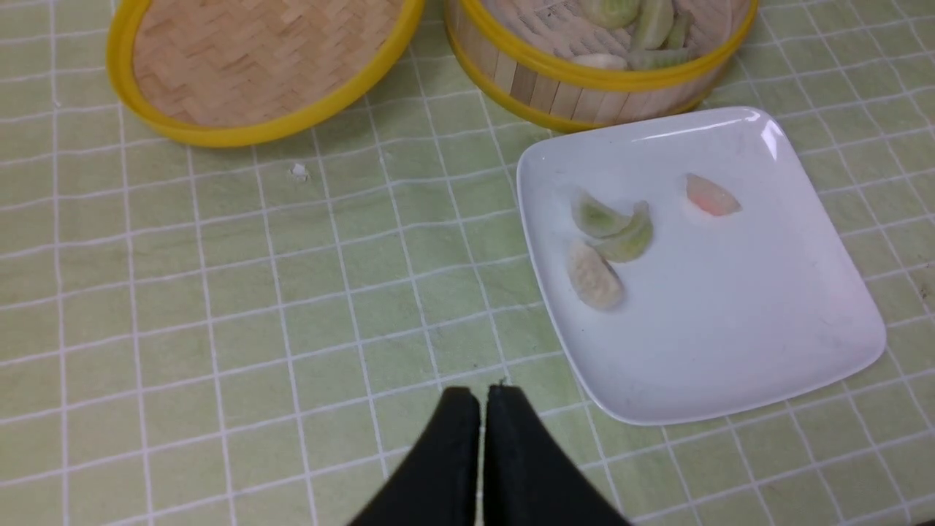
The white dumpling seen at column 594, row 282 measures 3.0cm across.
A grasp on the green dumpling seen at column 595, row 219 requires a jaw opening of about 2.8cm.
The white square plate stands 1.9cm high.
